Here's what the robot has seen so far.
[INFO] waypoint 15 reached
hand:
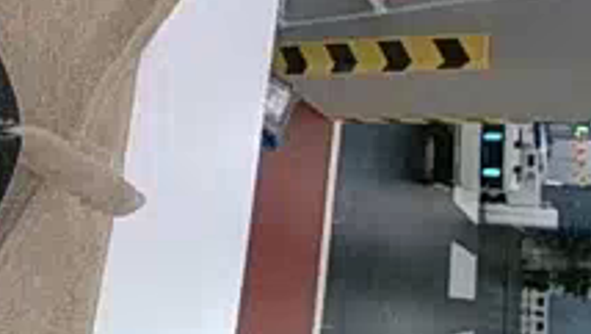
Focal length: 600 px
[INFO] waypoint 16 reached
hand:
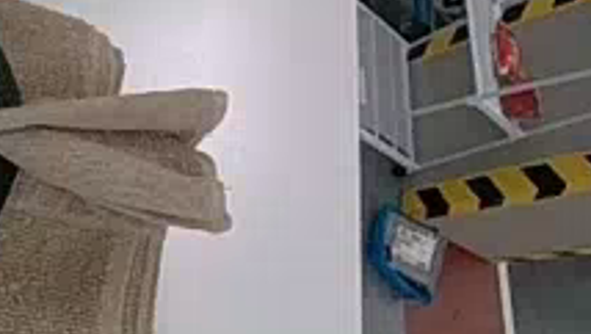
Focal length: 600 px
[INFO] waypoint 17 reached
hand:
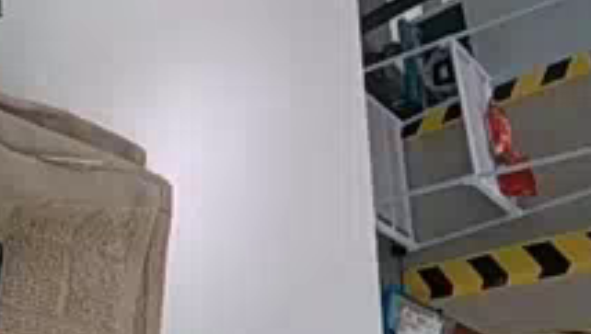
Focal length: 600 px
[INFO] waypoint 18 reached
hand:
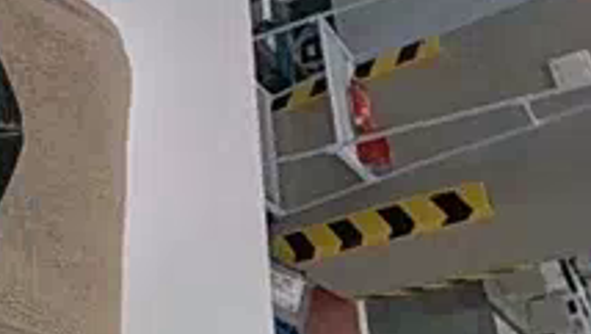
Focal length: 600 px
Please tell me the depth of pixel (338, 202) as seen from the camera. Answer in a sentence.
It's about 2.21 m away.
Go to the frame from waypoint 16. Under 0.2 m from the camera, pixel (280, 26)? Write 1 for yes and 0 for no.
0
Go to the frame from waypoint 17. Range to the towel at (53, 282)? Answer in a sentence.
I'd estimate 0.25 m.
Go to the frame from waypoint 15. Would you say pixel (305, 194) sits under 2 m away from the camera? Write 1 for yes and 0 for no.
0
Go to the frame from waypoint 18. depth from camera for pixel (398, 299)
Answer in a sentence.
It's 3.67 m away.
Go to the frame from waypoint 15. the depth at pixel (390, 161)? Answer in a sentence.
It's roughly 4.15 m from the lens.
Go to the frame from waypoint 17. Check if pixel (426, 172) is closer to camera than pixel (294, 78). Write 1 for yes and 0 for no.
0
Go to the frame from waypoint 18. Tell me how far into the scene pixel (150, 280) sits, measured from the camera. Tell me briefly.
Roughly 0.36 m from the viewpoint.
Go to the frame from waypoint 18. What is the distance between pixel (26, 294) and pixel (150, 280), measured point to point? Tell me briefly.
Just about 0.14 m.
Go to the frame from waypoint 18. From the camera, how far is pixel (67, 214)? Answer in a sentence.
I'd say 0.25 m.
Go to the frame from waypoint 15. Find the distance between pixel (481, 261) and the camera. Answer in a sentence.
I'd say 8.37 m.
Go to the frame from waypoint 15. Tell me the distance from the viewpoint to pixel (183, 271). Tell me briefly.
0.40 m.
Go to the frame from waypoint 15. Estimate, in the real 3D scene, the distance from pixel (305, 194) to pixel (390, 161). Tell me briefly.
About 1.47 m apart.
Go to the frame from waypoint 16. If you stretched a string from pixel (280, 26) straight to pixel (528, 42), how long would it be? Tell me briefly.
Around 1.92 m.
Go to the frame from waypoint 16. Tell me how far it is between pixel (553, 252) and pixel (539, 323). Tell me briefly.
Somewhere around 0.66 m.
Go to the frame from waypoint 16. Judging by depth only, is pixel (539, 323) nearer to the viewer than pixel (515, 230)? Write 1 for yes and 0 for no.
0
